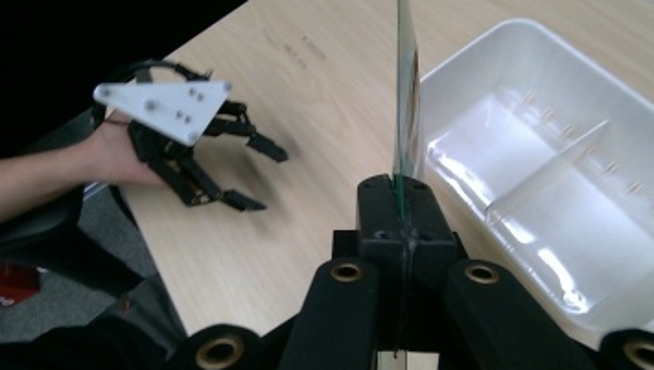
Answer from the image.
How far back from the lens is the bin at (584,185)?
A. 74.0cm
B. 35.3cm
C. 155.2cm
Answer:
B
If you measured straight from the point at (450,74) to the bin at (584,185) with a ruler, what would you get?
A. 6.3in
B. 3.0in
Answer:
A
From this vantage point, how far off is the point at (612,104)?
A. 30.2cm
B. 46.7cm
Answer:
A
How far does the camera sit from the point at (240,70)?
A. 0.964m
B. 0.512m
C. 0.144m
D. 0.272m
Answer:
B
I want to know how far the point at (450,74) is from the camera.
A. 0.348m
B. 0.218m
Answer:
A
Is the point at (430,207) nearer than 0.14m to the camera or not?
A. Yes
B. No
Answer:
A
